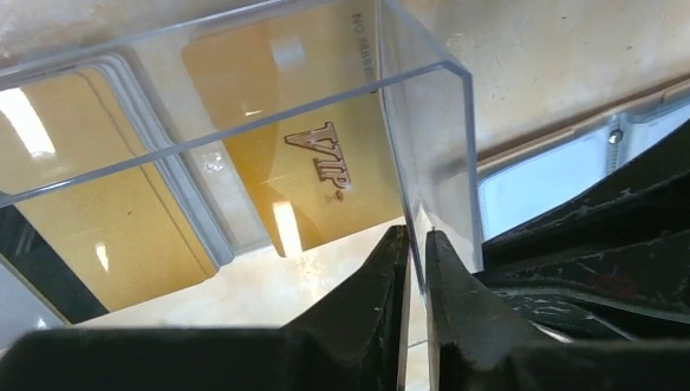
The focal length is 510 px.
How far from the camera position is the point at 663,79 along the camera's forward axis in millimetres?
195

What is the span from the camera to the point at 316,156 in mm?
168

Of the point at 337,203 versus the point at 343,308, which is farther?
the point at 337,203

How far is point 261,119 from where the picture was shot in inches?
6.22

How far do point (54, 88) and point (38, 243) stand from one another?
0.051 meters

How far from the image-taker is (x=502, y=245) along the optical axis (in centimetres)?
12.9

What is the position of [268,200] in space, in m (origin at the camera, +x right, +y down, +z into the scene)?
(-0.024, 0.001, 0.174)

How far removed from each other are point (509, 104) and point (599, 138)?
46 mm

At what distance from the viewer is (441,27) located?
0.529 ft

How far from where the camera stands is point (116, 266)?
18.1cm

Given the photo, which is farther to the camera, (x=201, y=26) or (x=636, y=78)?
(x=636, y=78)

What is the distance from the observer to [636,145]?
20.0 centimetres

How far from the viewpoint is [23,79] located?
0.479 feet

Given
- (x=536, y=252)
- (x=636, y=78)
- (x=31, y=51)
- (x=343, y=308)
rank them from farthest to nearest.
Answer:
(x=636, y=78) → (x=31, y=51) → (x=536, y=252) → (x=343, y=308)

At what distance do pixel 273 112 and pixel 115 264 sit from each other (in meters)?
0.074

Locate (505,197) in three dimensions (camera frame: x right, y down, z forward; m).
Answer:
(0.067, 0.001, 0.207)

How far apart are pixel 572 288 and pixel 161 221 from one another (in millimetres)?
129

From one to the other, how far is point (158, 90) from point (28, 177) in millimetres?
44

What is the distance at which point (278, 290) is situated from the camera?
0.223 metres

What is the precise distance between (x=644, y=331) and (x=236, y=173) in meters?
0.133

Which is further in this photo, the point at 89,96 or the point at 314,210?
the point at 314,210

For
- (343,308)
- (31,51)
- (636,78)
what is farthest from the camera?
(636,78)

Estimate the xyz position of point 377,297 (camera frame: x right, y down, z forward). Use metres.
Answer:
(0.006, 0.019, 0.095)
